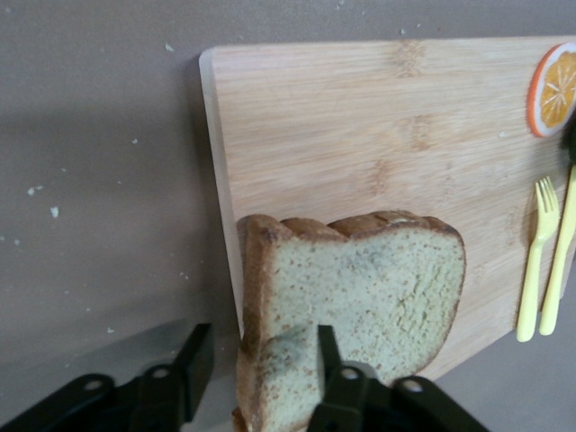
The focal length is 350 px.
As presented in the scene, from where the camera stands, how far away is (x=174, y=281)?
0.514ft

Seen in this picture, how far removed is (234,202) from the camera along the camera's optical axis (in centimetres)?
14.5

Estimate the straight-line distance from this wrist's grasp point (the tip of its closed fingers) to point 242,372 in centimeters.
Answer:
1.7

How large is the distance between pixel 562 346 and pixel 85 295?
1.667ft

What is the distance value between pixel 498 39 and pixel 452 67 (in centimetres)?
3.9

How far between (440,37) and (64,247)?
0.21 metres

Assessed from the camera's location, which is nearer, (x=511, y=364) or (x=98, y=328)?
(x=98, y=328)

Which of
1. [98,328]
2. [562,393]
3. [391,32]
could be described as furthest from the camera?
[562,393]

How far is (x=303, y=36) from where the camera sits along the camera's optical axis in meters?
0.15

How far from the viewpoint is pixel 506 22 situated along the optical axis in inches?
8.34

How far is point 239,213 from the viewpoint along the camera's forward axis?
0.15 meters

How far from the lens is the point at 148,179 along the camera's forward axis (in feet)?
0.46

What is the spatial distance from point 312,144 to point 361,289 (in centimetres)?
7.4

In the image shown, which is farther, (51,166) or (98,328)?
(98,328)

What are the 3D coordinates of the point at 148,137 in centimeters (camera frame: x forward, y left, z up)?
(13.5, 5.5, 3.1)

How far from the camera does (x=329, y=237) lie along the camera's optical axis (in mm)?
152

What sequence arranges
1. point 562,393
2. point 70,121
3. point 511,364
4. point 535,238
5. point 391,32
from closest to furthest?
1. point 70,121
2. point 391,32
3. point 535,238
4. point 511,364
5. point 562,393

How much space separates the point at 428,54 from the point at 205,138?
0.12 m

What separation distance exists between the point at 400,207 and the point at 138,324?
0.15 meters

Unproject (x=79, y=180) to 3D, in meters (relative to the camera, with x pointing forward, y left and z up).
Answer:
(0.128, 0.078, 0.014)

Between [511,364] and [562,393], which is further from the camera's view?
[562,393]

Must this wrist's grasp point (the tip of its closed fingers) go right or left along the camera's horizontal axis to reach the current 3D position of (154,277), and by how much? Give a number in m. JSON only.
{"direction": "left", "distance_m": 0.049}

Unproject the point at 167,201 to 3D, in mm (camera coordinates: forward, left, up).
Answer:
(145, 51, 7)

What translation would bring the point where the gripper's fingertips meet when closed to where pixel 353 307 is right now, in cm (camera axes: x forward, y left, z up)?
(0.8, -4.2, 1.5)

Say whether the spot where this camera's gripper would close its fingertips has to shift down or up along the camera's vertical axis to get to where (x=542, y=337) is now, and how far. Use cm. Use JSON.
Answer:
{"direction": "down", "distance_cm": 7.2}

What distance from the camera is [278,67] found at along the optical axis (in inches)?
5.46

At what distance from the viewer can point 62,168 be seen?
12.4cm
